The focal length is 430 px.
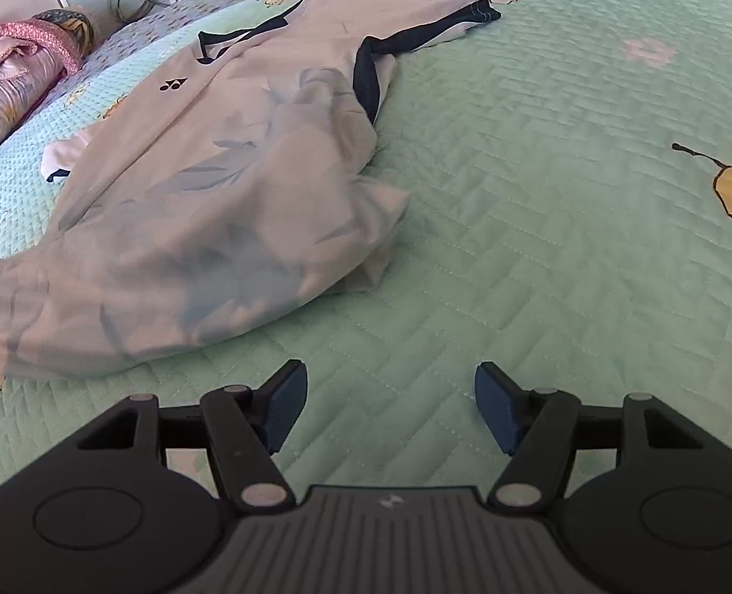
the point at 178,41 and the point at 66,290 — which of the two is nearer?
the point at 66,290

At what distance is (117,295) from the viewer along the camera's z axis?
200mm

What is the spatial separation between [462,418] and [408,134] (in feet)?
0.66

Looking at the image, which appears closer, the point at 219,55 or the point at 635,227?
the point at 635,227

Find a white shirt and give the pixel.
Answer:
(218, 191)

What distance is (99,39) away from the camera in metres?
1.36

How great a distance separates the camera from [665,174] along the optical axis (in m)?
0.19

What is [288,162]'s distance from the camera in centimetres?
18.9

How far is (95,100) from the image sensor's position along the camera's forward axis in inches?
27.04

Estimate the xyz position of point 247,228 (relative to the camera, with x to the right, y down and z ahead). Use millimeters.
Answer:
(-54, -31, 191)

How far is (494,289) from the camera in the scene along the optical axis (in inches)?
7.13

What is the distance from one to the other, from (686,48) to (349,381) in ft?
1.26

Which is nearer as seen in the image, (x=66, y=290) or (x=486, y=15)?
(x=66, y=290)

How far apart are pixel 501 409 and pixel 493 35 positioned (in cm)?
36.8

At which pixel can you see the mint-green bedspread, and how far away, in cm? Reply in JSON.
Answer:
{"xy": [566, 178], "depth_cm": 21.3}

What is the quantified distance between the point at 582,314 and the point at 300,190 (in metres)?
0.13

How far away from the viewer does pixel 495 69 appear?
299 mm

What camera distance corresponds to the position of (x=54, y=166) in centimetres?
46.0

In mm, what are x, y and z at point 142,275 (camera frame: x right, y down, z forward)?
(-113, -9, 197)
